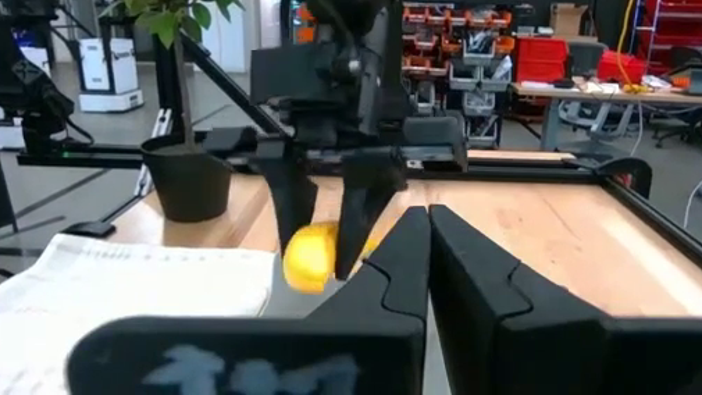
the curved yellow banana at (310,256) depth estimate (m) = 0.258
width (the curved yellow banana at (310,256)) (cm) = 2.9
